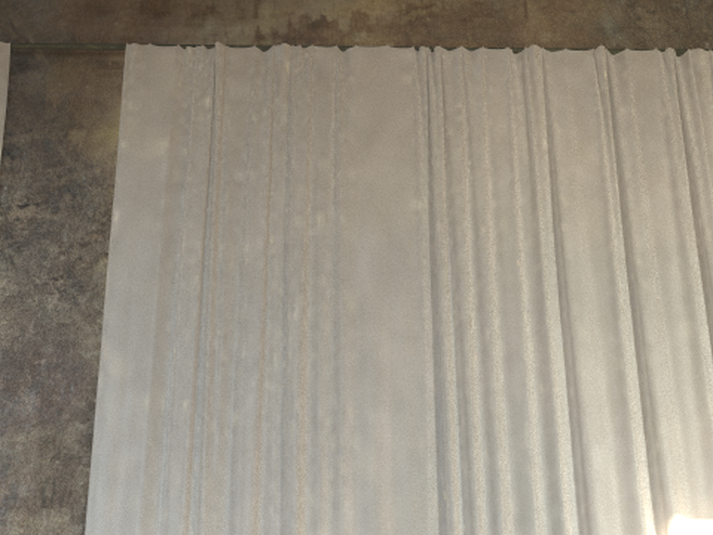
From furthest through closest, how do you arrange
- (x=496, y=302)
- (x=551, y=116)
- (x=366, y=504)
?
(x=551, y=116)
(x=496, y=302)
(x=366, y=504)

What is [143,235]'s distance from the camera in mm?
10368

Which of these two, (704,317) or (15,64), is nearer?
(704,317)

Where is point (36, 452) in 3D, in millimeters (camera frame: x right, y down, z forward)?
(-2386, 1368, 9508)

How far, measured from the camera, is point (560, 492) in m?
9.42

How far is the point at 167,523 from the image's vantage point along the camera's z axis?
30.0ft

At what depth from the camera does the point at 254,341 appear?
9892mm

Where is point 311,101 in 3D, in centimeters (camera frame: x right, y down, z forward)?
(-39, -136, 1115)

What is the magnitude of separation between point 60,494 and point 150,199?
2.55 meters

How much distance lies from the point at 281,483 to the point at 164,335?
1512 millimetres

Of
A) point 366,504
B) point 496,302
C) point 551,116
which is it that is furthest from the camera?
point 551,116

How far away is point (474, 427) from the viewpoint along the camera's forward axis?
31.7 feet

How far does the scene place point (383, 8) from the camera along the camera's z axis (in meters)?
11.9

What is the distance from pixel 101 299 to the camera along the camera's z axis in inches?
403

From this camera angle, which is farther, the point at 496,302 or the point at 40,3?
the point at 40,3

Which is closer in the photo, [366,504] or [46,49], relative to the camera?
[366,504]

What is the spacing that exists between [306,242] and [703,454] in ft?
11.1

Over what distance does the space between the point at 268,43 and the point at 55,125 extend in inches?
78.4

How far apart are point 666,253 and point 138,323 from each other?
4.17 m

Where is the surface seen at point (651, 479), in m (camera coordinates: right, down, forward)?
(2.15, 1.56, 9.66)

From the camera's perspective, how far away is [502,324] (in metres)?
10.2

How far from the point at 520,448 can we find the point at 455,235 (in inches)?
73.4

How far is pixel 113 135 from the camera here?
11.0 m
